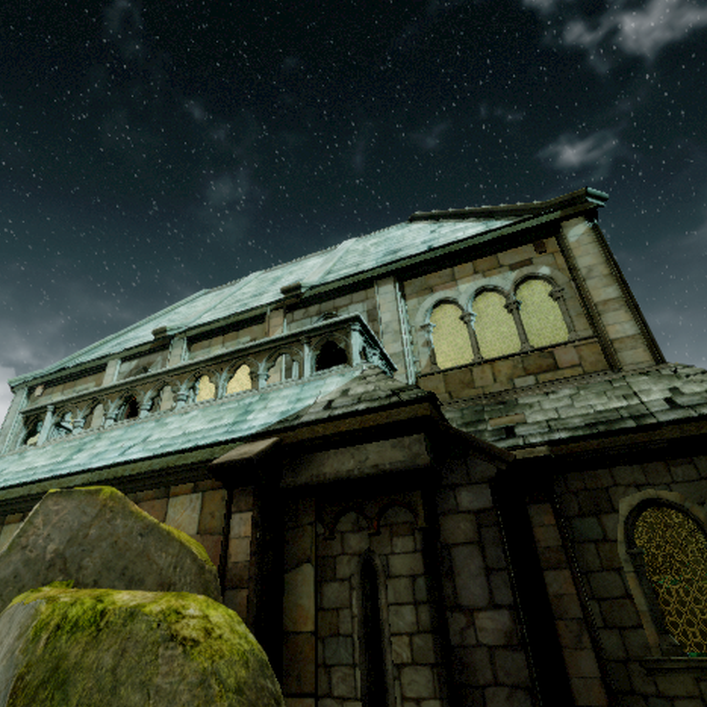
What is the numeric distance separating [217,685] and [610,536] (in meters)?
6.13

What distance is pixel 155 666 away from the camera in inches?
118

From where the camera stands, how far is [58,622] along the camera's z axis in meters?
3.24

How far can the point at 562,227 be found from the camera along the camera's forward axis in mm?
10961

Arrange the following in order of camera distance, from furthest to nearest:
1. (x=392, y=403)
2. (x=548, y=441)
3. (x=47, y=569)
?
(x=548, y=441) > (x=392, y=403) > (x=47, y=569)

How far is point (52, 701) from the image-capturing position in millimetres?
2828

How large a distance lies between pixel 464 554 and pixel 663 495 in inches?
125

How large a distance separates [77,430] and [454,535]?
345 inches

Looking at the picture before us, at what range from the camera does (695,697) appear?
20.3 ft

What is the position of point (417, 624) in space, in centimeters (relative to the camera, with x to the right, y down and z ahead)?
(67, 296, 562)

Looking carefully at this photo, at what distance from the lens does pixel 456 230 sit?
13886 mm

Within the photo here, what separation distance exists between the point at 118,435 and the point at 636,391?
9.45 metres

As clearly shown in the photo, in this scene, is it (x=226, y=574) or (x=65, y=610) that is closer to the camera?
(x=65, y=610)

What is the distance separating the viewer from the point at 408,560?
19.6ft

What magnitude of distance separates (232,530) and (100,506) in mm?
1669

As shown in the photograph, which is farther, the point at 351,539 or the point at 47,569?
the point at 351,539

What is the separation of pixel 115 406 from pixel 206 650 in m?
8.78

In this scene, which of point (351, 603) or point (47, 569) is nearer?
point (47, 569)

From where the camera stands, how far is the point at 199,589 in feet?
16.7

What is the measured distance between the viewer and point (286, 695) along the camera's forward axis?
5.69 m

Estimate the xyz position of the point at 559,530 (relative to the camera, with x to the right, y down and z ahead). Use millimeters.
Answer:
(2835, 2445, 7231)

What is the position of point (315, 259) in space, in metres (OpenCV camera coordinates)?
(-1.54, -3.72, 18.76)

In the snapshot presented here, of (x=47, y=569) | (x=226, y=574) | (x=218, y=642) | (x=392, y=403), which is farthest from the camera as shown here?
(x=392, y=403)
